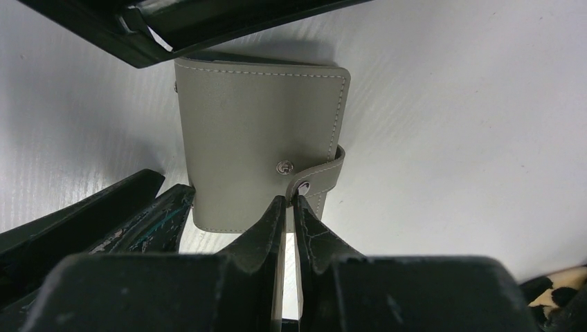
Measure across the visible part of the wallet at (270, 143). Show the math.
Real size ≈ 7.6 cm
Opposite edges: (183, 140), (339, 146)
Apparent size = √((339 − 183)² + (146 − 140)²) = 156 px
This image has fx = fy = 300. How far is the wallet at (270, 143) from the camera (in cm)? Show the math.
Distance = focal length × real size / apparent size = 300 × 7.6 / 156 = 14.6 cm
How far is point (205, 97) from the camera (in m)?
0.130
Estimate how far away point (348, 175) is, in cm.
19.3
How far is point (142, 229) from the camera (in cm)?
13.0
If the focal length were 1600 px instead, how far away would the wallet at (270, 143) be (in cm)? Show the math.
Distance = focal length × real size / apparent size = 1600 × 7.6 / 156 = 77.9 cm
